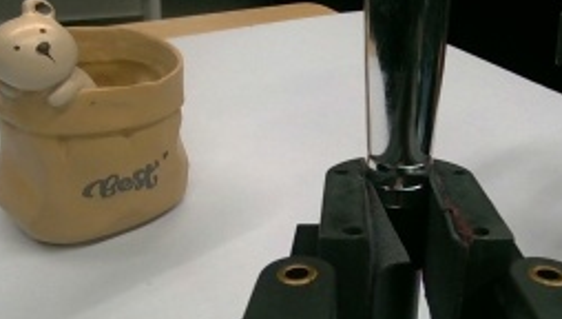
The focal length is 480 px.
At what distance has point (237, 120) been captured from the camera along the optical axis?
345 millimetres

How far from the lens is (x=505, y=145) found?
1.172 feet

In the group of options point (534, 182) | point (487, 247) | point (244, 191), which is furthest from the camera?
point (534, 182)

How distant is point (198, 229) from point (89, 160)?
65 mm

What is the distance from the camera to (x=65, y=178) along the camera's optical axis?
0.209m

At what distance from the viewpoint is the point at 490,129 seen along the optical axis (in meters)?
0.376

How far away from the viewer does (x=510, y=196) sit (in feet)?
0.987

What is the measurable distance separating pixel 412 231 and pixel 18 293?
17.9cm

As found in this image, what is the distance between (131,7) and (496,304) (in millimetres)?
1875

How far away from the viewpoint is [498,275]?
0.069 meters

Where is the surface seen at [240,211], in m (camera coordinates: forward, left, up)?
(0.265, 0.021, -0.028)

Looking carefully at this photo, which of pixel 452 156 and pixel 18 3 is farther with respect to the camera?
pixel 18 3

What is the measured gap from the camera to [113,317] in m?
0.202

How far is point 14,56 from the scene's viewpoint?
17.6 centimetres

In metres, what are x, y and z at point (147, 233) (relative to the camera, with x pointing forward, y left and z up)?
(0.244, 0.064, -0.036)

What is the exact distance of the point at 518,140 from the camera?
36.6 centimetres

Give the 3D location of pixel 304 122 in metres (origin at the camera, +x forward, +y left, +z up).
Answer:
(0.351, -0.018, 0.026)

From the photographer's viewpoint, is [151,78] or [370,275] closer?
[370,275]

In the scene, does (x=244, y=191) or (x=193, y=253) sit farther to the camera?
(x=244, y=191)

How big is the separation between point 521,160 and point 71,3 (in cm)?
164.7

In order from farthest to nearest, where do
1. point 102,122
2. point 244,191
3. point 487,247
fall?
point 244,191 > point 102,122 > point 487,247

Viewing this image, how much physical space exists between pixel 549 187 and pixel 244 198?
211 mm

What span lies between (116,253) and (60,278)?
0.024 meters
